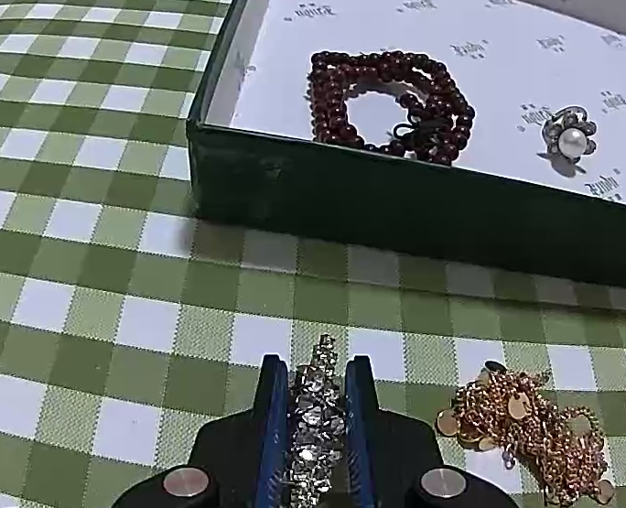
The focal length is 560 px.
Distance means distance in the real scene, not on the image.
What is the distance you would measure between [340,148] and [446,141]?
0.052 m

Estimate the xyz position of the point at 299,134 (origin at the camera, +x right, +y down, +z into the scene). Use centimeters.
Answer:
(-0.4, -4.0, 18.4)

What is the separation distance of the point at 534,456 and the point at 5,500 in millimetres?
125

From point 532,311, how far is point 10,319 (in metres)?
0.144

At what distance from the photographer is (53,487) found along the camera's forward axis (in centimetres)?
10.7

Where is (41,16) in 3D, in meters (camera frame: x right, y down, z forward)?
(-0.121, -0.105, 0.215)

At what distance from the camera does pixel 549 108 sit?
222mm

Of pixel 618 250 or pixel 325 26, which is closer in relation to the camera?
pixel 618 250

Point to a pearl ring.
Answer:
[568, 138]

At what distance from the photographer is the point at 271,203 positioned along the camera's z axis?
15.0cm

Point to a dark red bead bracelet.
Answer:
(390, 103)

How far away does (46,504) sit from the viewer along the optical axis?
0.342 ft

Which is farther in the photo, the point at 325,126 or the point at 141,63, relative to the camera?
the point at 141,63

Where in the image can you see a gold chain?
(527, 432)

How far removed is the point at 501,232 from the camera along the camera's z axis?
150 mm

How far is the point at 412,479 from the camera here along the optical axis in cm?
8.4

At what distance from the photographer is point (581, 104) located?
0.753 feet

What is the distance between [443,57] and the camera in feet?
0.760

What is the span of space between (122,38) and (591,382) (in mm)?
211

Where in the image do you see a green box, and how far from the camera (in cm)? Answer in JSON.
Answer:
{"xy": [500, 232], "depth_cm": 15.0}

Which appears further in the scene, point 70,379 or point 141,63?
point 141,63
